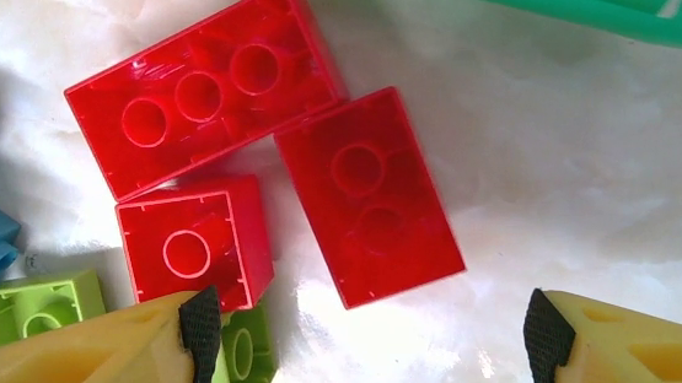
Query: Suppose the photo is turned upside down. Does the lime brick at (37, 306) end up nearer the top than the tilted red brick at (368, 195)?
Result: yes
Query: The arm must reach the square brick at (194, 251), starting from the lime brick at (37, 306); which direction across the image is that, right or left?
Result: right
Query: Suppose the square brick at (194, 251) is pushed on its left side, camera view. Does it slide toward the tilted red brick at (368, 195)?
Result: yes
Query: When the tilted red brick at (368, 195) and the lime brick at (37, 306) are slid together sideways, which edge of the lime brick at (37, 306) makes contact, left or right?
Result: right
Query: Scanning this photo from top to bottom, which of the lime brick at (37, 306) or the tilted red brick at (368, 195) do you reach last?
Result: the lime brick
